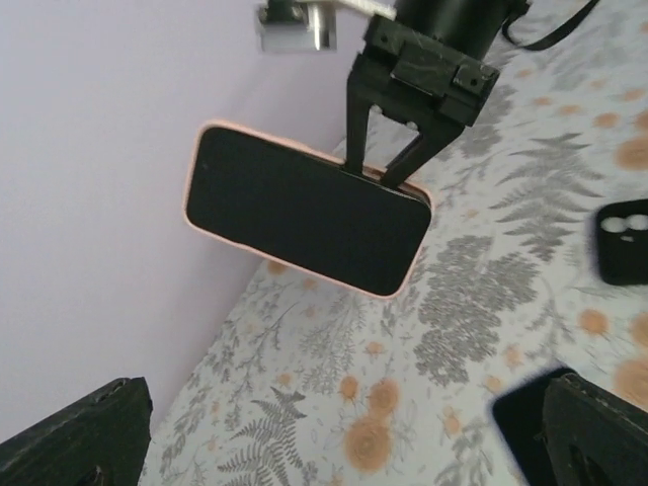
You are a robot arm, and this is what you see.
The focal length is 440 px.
Q1. How far off is the spot at pixel (538, 132) from whoever took this picture?
A1. 469 mm

Q2. As seen in the photo, which lies farther from the camera: the spot at pixel (629, 430) or the spot at pixel (275, 383)?
A2. the spot at pixel (275, 383)

Q3. What's the depth to the spot at pixel (612, 220)?
A3. 372 mm

